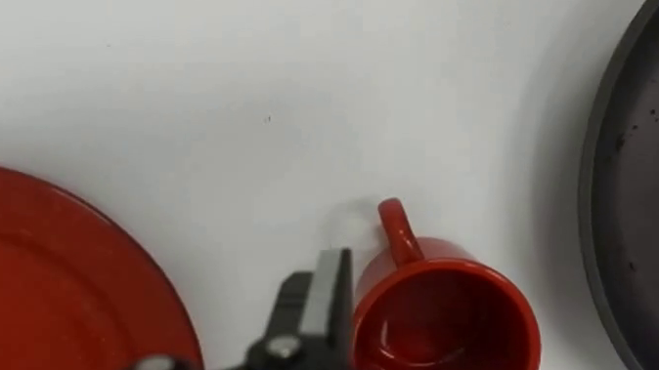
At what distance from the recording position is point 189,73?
0.400 m

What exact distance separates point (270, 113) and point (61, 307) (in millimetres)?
155

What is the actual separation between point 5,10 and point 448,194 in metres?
0.255

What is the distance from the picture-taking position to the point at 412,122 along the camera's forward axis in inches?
15.61

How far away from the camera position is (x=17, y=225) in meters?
0.396

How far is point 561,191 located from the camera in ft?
1.298

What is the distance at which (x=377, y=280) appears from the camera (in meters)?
0.336

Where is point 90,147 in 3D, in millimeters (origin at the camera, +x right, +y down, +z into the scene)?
(-128, -20, 406)

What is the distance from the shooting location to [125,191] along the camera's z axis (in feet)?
1.337

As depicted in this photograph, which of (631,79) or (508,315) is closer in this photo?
(508,315)

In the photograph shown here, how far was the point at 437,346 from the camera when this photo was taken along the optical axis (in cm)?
39.4

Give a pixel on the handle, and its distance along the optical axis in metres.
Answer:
[400, 235], 0.350 metres

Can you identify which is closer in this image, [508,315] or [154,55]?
[508,315]

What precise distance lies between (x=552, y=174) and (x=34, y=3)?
0.964ft

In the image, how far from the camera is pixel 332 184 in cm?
40.2

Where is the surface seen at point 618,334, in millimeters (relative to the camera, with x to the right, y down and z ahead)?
(145, 75, 346)

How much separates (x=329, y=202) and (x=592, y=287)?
0.486 ft
